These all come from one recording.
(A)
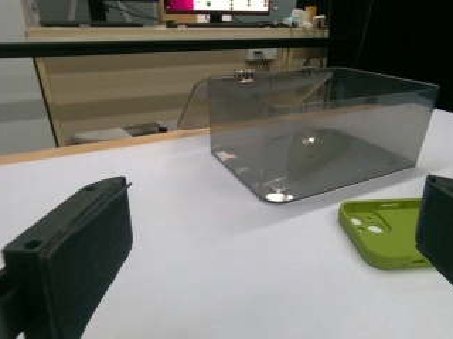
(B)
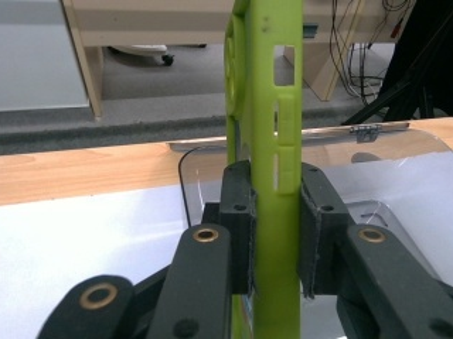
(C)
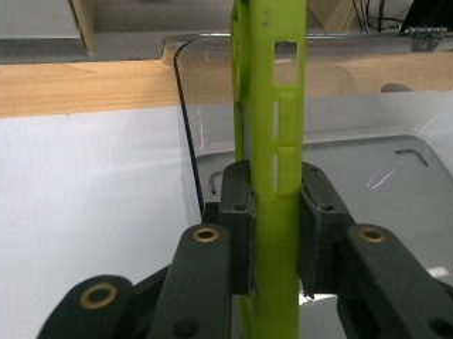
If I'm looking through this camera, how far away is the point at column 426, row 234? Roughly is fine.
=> Around 217 millimetres.
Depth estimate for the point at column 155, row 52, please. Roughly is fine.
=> About 1370 millimetres from the camera.
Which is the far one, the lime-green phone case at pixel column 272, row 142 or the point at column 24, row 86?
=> It would be the point at column 24, row 86.
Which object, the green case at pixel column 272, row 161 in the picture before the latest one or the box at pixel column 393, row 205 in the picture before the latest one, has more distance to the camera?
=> The more distant is the box.
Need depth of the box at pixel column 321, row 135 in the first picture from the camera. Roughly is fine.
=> Estimated at 282 millimetres.
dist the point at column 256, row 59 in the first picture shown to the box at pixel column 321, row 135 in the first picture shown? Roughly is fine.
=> Close to 1408 millimetres.
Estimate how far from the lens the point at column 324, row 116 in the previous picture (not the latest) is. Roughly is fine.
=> 1664 millimetres or so.
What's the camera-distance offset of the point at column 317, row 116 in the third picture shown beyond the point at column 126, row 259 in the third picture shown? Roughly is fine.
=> 90 millimetres farther.
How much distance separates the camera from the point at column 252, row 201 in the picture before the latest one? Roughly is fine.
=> Looks like 86 millimetres.
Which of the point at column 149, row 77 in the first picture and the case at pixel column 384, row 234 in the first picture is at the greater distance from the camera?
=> The point at column 149, row 77 in the first picture is farther.
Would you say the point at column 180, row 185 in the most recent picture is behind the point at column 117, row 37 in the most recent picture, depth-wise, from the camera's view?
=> Nope.
